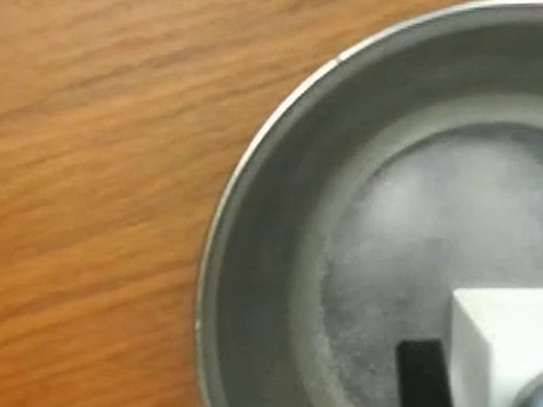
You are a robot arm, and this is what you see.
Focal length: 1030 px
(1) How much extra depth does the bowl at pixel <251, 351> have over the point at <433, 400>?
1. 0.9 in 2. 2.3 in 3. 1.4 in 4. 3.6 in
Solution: 2
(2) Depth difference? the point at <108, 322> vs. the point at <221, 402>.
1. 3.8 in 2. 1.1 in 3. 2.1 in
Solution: 3
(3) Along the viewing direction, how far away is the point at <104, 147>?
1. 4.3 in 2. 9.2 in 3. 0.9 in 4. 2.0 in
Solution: 2
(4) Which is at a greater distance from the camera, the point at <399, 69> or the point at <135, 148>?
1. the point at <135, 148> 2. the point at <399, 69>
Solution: 1
